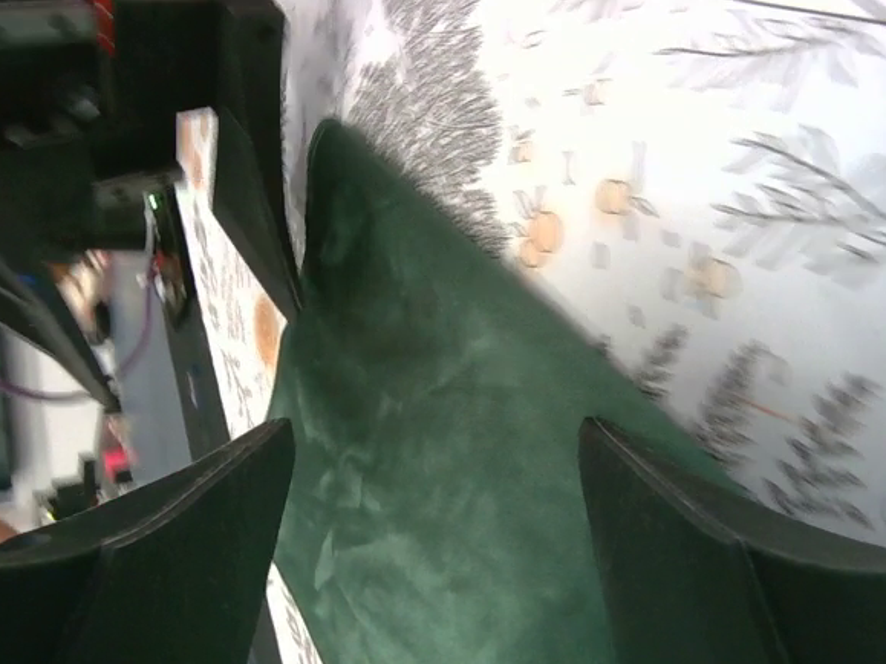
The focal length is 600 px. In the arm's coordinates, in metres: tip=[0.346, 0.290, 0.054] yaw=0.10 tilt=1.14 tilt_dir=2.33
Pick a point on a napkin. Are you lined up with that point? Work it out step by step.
Napkin: pixel (439, 517)
Spot straight below the gripper: (539, 417)
Error right in the picture ≈ -0.048 m
Error up in the picture ≈ -0.042 m
Picture right, in the arm's axes = (cos(yaw), sin(yaw)) = (cos(0.10), sin(0.10)) = (0.995, 0.100)
Picture up, in the arm's axes = (-sin(yaw), cos(yaw)) = (-0.100, 0.995)
Move = error right × picture right + error up × picture up = -0.048 × (0.995, 0.100) + (-0.042) × (-0.100, 0.995) = (-0.044, -0.047) m
Goal = tip + move = (0.346, 0.290) + (-0.044, -0.047) = (0.302, 0.243) m
Distance to move = √((-0.044)² + (-0.047)²) = 0.064 m
Lined up (within 0.02 m)? 0.064 ≥ 0.02, so no
